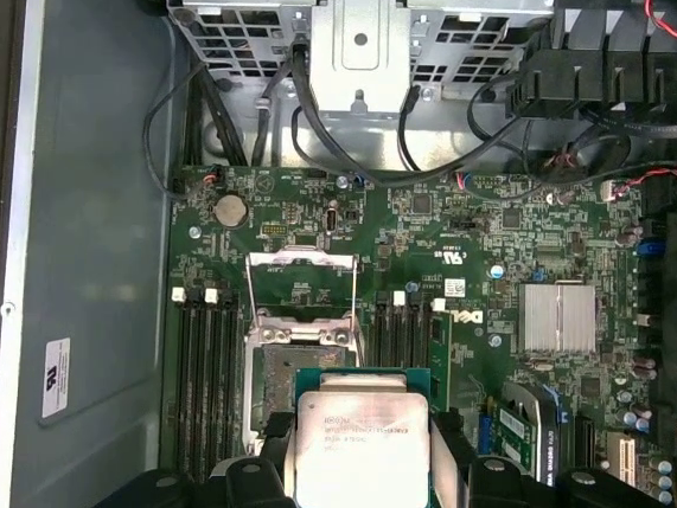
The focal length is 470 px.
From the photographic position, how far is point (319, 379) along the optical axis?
157mm

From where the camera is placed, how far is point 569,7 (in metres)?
0.224

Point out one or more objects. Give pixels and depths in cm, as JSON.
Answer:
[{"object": "board", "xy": [484, 233], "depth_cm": 30.2}, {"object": "cpu", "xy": [363, 452], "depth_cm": 15.2}, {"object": "finned heat sink", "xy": [556, 316], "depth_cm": 28.8}]

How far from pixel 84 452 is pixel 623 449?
298 millimetres

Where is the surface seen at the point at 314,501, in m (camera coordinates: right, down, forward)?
(-0.008, 0.080, 0.152)

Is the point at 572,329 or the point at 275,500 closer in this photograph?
the point at 275,500

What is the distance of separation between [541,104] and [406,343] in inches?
6.18

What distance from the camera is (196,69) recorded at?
0.296 metres

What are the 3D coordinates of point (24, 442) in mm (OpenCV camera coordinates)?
(-116, 70, 172)

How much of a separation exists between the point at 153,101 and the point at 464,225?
204 millimetres

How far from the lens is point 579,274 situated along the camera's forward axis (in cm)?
29.8

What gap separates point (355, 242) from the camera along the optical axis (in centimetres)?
30.3

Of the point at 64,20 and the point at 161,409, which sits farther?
the point at 161,409

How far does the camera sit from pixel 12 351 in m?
0.154

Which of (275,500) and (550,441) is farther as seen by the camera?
(550,441)

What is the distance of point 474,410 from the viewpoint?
29.7cm

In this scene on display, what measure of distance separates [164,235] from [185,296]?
43 millimetres

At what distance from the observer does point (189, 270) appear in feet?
0.995
